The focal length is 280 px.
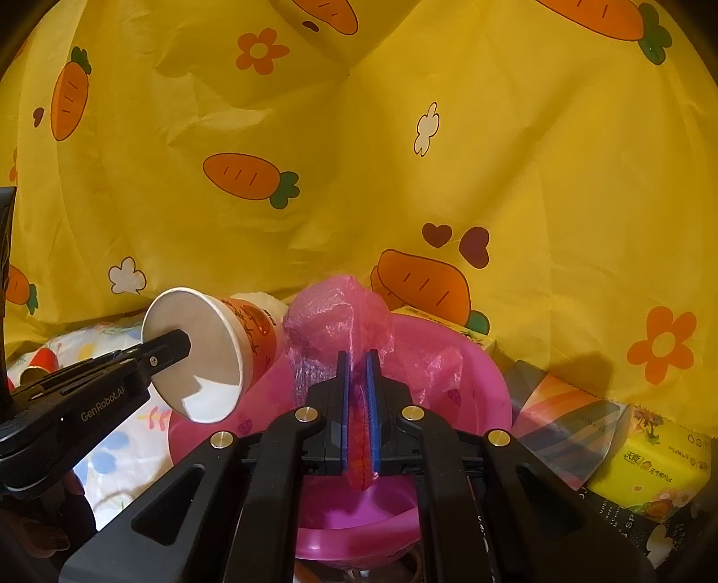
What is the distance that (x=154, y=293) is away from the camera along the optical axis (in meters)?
0.343

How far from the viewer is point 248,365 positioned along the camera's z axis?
12.3cm

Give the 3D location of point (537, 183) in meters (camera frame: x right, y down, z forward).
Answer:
(0.180, -0.109, 0.217)

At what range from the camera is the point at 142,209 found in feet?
1.028

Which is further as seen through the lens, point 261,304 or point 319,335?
point 261,304

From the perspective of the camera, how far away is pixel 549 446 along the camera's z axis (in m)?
0.188

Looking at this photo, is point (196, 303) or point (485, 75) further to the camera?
point (485, 75)

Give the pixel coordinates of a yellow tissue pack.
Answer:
(651, 462)

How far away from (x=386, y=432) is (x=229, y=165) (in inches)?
17.97

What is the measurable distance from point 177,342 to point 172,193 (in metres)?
0.349

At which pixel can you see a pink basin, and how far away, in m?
[485, 381], 0.171 m

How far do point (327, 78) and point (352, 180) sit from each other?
19.2 cm

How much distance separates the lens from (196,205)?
15.31 inches

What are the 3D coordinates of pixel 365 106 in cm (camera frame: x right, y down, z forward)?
(1.3, -29.6, 36.5)

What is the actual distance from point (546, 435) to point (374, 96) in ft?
1.587

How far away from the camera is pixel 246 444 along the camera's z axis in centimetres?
6.8

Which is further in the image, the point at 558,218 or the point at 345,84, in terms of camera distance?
the point at 345,84

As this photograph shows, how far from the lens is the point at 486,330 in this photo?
12.77 inches

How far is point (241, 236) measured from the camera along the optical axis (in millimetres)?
448
